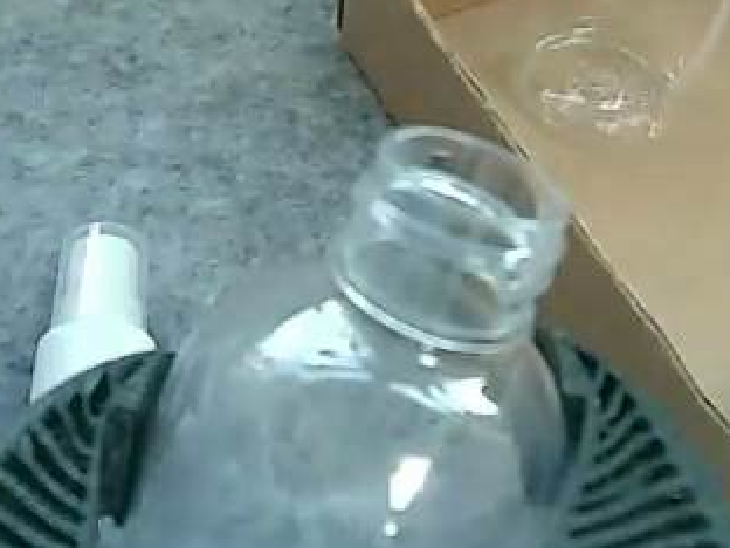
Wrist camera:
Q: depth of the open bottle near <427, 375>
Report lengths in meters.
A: ~0.101 meters.
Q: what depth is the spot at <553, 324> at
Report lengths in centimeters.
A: ~20.4 centimeters.
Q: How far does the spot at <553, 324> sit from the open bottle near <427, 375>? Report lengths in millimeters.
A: ~107 millimeters.
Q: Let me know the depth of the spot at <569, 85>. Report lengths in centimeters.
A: ~25.1 centimeters.
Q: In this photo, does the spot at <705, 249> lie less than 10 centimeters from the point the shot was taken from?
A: No.
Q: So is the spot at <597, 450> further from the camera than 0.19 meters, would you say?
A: No.
